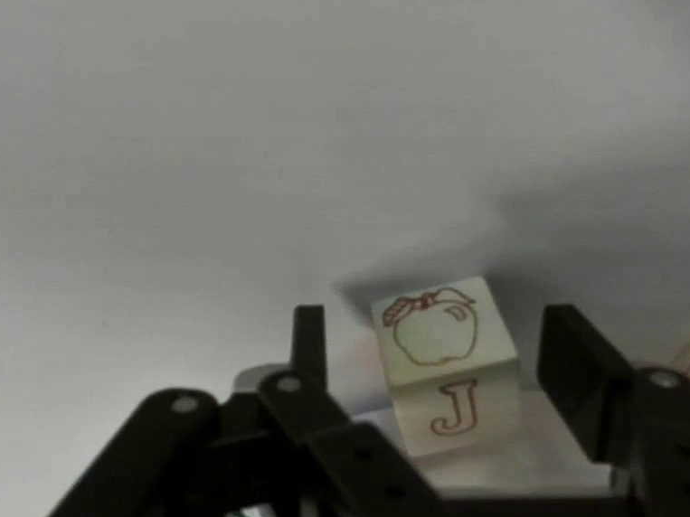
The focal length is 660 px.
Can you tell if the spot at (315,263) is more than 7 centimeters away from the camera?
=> Yes.
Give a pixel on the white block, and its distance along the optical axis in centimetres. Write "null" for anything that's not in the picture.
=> (448,359), 15.3 centimeters
